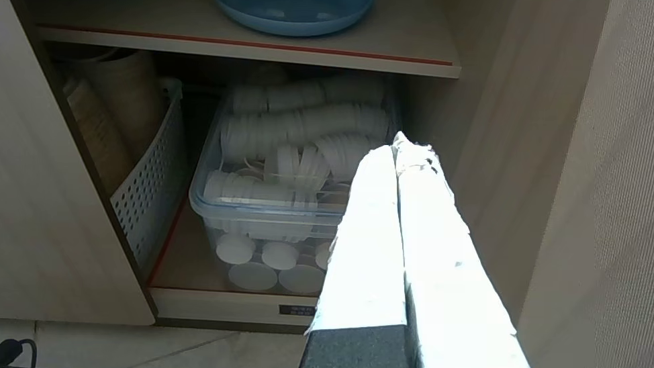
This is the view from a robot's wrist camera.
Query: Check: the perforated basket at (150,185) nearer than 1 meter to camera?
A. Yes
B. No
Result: A.
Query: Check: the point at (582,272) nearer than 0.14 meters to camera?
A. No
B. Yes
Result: A.
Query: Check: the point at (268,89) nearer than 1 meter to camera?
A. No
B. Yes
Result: B.
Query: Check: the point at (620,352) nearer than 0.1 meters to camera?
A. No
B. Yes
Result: A.
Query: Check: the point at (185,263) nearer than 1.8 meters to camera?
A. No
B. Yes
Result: B.
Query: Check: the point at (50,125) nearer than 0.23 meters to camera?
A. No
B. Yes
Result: A.
